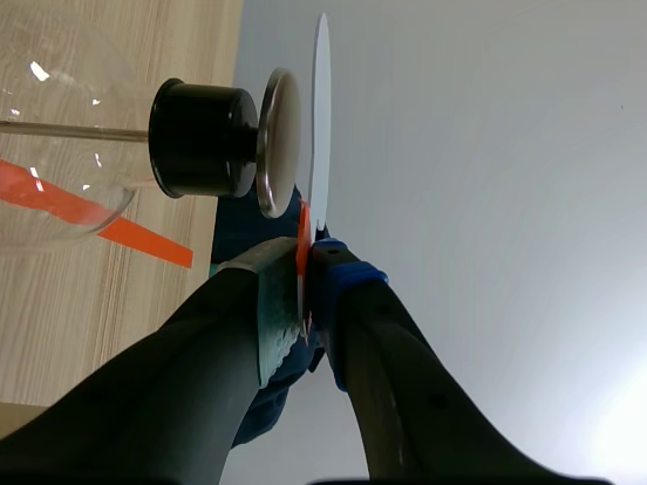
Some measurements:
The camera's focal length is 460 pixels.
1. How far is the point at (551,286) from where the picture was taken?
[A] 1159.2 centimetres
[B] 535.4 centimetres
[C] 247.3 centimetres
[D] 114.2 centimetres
[D] 114.2 centimetres
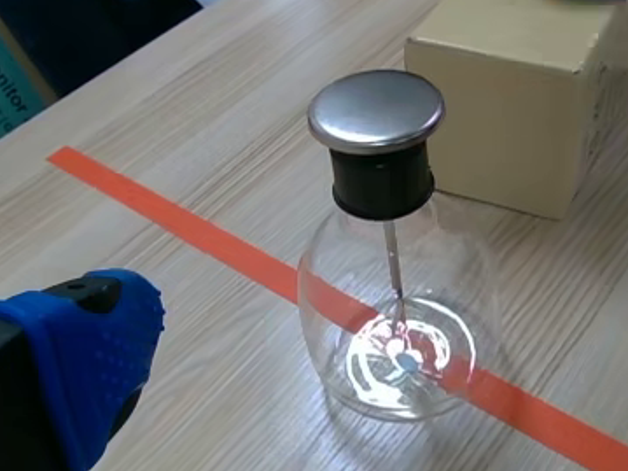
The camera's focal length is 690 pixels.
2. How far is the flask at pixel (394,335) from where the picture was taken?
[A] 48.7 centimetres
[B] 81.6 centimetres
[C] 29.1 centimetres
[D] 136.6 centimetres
[C] 29.1 centimetres
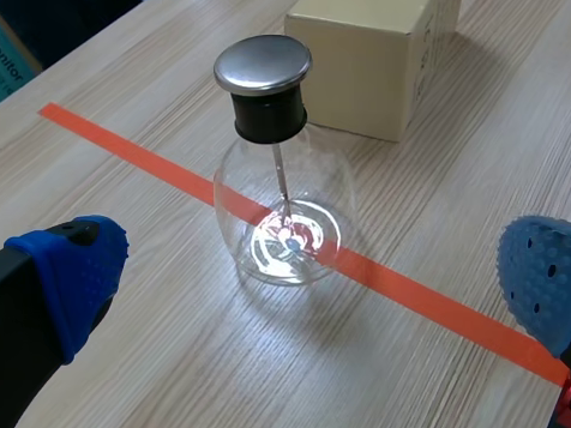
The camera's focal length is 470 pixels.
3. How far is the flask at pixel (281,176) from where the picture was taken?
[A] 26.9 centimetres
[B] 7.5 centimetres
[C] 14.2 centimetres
[A] 26.9 centimetres
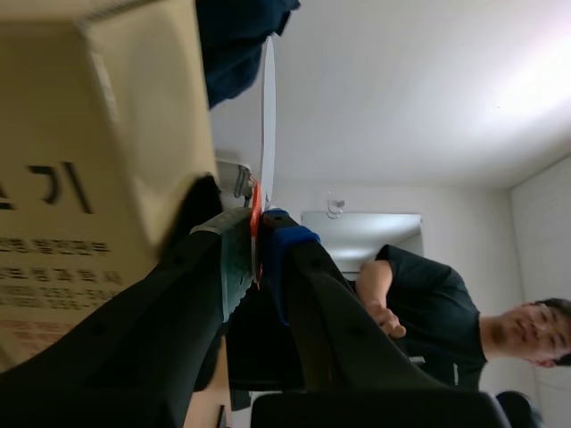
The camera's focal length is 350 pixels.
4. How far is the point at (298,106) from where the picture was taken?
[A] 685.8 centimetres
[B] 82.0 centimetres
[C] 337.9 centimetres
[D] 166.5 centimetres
[D] 166.5 centimetres
